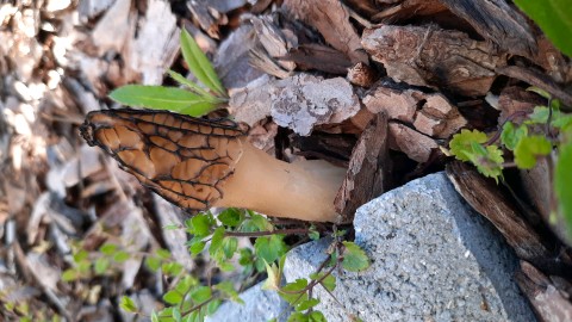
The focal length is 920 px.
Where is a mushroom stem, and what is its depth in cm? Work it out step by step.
Position in the image: (283, 186)
Opposite edges: (227, 179), (335, 194)
Apparent size = √((335 − 227)² + (194 − 179)²) = 109 px
Physical size ≈ 4.3 cm
Distance from the camera = focal length × physical size / apparent size = 920 × 4.3 / 109 = 36.3 cm
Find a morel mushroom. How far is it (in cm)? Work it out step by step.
Position in the image: (211, 165)
Opposite edges: (82, 124), (333, 200)
Apparent size = √((333 − 82)² + (200 − 124)²) = 262 px
Physical size ≈ 9.7 cm
Distance from the camera = focal length × physical size / apparent size = 920 × 9.7 / 262 = 34.1 cm
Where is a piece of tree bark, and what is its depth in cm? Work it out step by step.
Position in the image: (434, 57)
Opposite edges: (362, 41), (495, 73)
Apparent size = √((495 − 362)² + (73 − 41)²) = 137 px
Physical size ≈ 5.1 cm
Distance from the camera = focal length × physical size / apparent size = 920 × 5.1 / 137 = 34.2 cm
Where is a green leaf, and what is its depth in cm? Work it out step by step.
Position in the image: (162, 99)
Opposite edges: (111, 92), (216, 106)
Apparent size = √((216 − 111)² + (106 − 92)²) = 106 px
Physical size ≈ 4.8 cm
Distance from the camera = focal length × physical size / apparent size = 920 × 4.8 / 106 = 41.7 cm
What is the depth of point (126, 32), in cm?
48.7
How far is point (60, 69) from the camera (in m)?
0.518
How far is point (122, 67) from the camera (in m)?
0.493
